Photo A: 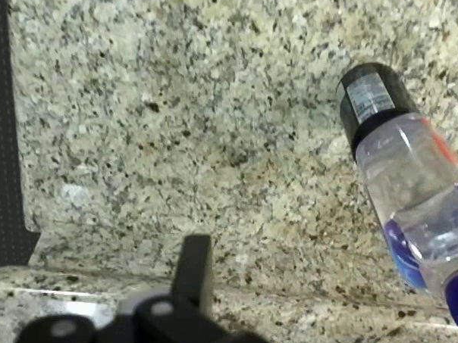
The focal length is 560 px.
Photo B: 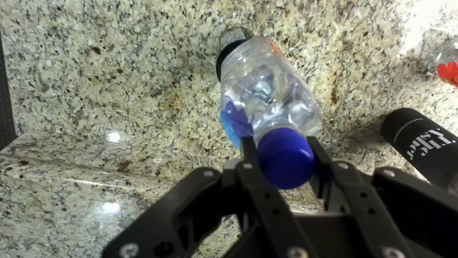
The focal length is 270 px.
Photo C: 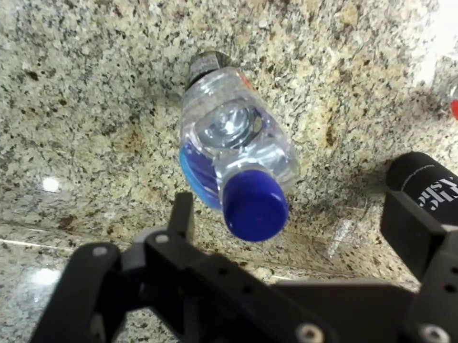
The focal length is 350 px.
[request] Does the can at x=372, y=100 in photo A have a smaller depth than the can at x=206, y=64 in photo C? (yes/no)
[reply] no
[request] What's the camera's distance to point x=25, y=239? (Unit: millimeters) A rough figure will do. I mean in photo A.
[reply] approximately 1736 mm
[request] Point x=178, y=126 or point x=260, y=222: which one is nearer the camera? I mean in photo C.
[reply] point x=260, y=222
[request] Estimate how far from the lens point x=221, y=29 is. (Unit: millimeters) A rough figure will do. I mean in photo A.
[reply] approximately 511 mm
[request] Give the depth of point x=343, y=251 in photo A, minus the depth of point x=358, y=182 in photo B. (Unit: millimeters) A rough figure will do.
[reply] 537 mm
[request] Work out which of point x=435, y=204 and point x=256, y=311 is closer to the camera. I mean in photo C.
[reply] point x=256, y=311
